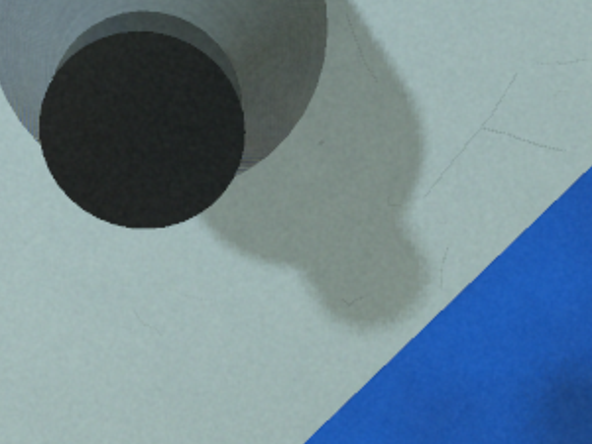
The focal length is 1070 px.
The range from the camera to the bottle located at 156,73 is 15.2 cm.
The spot at 85,226 appears at a camera distance of 37.6 cm.
Relative to the camera, the spot at 366,262 sits at a depth of 39.1 cm.
The z-distance from the camera to the spot at 162,77 is 15.3 cm.
Seen from the camera, the spot at 445,331 lies at a depth of 40.6 cm.
The distance from the bottle located at 156,73 to the spot at 91,317 is 25.1 cm.
The camera is separated from the spot at 91,317 by 39.1 cm.
